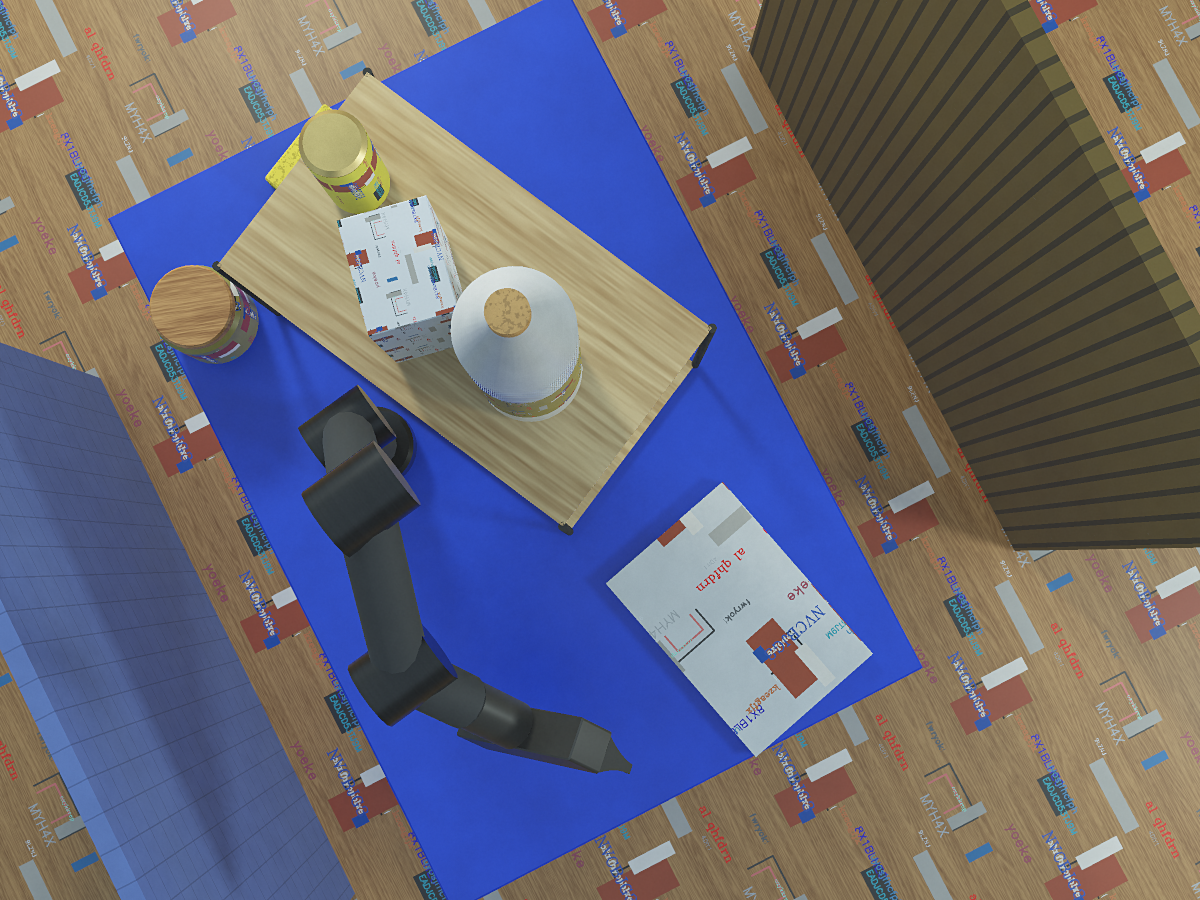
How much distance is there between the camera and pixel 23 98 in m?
2.194

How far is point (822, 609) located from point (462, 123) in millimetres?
607

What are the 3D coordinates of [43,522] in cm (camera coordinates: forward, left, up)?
(164.3, 58.9, -7.7)

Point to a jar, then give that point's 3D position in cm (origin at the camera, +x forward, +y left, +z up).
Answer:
(203,314), at (145.8, 37.2, 12.7)

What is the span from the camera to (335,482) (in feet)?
3.613

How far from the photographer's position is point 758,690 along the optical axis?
1.522 metres

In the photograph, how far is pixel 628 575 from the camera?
153.0cm

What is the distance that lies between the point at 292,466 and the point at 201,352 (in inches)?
5.92

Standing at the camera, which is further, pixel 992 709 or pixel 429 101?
pixel 992 709

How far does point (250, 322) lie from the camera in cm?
152.1

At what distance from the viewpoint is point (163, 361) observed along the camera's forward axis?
216.8 cm

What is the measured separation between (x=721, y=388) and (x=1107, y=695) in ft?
2.978

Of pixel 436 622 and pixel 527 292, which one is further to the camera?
pixel 436 622

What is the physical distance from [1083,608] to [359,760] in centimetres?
101.8

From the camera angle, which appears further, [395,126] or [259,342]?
[259,342]

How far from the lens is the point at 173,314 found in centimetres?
145.8

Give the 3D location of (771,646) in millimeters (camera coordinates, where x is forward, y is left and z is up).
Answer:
(1525, -168, -193)

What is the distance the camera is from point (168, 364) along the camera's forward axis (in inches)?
85.33

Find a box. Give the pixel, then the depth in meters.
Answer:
[403, 277], 1.151 meters
